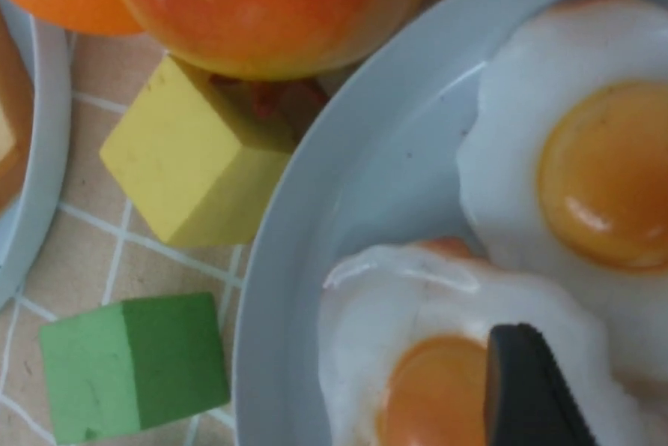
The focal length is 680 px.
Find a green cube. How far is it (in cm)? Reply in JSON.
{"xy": [133, 358], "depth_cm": 18.8}
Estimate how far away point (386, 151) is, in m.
0.18
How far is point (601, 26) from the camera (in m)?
0.15
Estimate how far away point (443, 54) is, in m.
0.17
